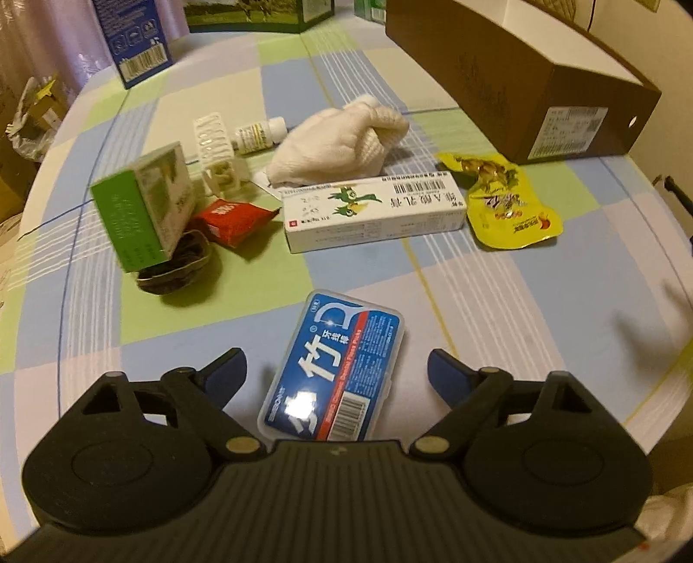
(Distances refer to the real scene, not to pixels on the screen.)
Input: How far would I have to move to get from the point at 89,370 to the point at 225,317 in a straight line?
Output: 122 millimeters
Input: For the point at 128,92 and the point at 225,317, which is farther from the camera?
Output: The point at 128,92
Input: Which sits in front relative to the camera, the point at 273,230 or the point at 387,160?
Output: The point at 273,230
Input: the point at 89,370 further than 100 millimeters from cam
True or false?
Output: True
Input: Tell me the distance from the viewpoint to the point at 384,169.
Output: 267 millimeters
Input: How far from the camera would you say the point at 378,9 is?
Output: 422 millimeters
